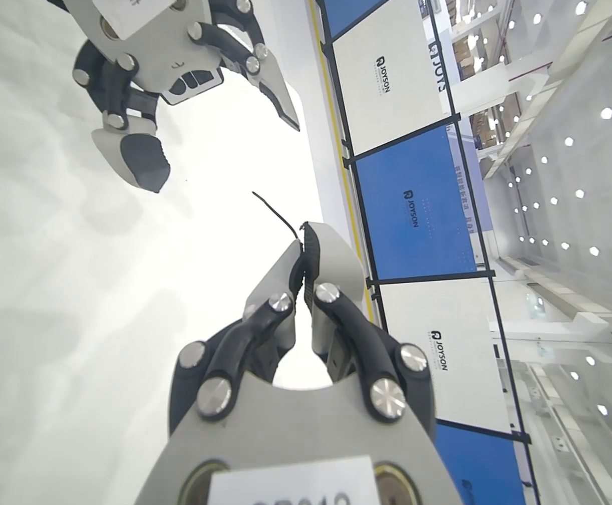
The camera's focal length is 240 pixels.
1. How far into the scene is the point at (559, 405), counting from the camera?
4.48 m.
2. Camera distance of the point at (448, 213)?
2.05 m.
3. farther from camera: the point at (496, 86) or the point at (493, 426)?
The point at (496, 86).
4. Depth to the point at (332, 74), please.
2.46 m.
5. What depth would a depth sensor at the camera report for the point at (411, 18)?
2.00 m.
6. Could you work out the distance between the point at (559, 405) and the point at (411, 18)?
6.99 m.
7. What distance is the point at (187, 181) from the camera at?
0.32 m.
